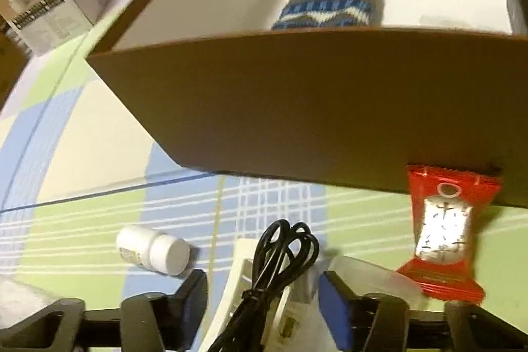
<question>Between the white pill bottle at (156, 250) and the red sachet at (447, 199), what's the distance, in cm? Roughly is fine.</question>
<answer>17 cm.</answer>
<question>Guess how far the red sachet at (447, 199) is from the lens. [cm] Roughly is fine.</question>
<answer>17 cm.</answer>
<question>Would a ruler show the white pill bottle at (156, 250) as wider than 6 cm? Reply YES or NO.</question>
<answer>NO.</answer>
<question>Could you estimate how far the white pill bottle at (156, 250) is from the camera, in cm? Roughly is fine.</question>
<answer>23 cm.</answer>
